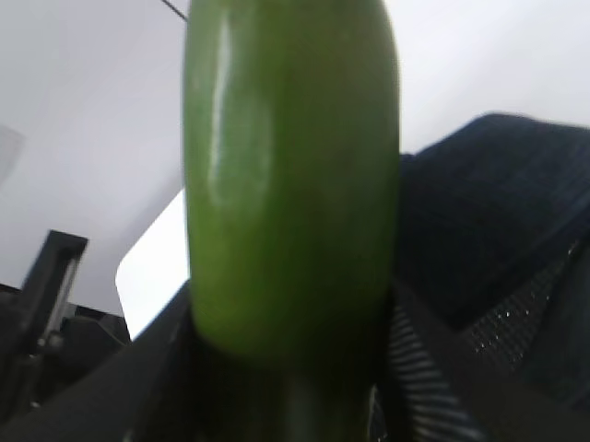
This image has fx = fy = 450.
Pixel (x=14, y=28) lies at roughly 0.473m from the camera.
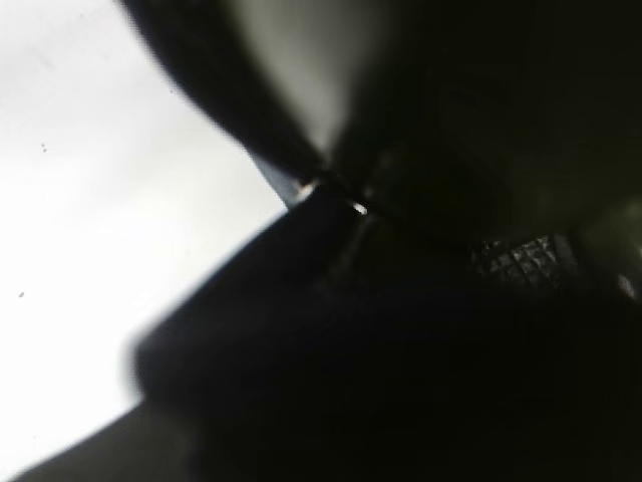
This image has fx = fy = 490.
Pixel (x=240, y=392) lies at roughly 0.094m from the camera.
